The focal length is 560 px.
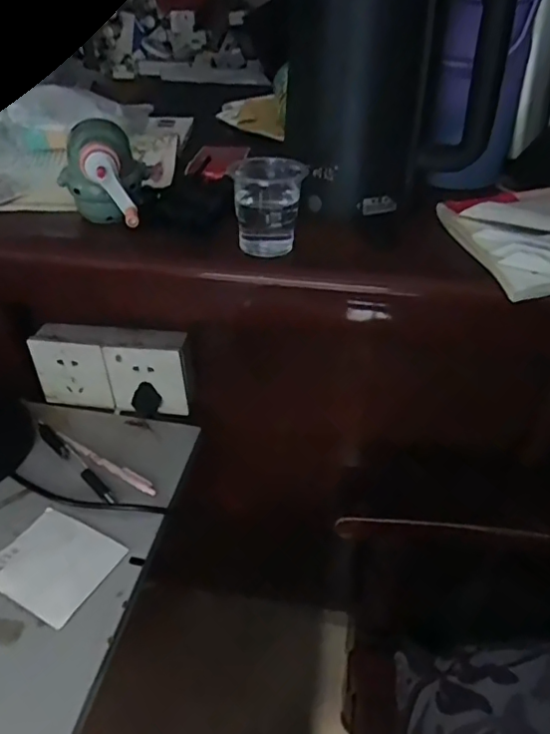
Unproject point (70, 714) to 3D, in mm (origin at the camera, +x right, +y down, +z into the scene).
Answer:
(-142, 241, 390)

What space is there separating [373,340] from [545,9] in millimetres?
397

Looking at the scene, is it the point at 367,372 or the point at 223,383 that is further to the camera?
the point at 223,383

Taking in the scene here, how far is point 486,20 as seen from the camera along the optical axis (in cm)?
43.9

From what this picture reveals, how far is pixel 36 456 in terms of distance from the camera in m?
0.573

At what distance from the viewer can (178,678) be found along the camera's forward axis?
778 millimetres

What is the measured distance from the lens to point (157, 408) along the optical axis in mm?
640

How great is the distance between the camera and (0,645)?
426mm

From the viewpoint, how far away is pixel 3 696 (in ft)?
1.305

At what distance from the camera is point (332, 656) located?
936mm

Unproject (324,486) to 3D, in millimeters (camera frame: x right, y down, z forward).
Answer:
(68, 164, 775)

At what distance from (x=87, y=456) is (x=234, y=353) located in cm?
23.5

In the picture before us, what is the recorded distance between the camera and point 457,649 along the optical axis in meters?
0.593

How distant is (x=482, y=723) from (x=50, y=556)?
15.44 inches

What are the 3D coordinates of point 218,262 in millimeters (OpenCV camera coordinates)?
(-52, -96, 521)

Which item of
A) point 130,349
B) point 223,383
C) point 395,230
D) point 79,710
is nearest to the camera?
point 79,710

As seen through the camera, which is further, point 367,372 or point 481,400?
point 367,372

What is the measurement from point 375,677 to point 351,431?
279 millimetres

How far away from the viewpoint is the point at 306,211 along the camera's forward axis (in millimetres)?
531

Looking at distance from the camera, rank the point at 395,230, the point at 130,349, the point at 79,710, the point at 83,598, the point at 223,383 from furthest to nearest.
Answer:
the point at 223,383, the point at 130,349, the point at 395,230, the point at 83,598, the point at 79,710

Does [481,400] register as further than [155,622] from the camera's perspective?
No

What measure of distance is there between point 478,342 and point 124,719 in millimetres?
633

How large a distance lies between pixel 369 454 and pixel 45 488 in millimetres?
383
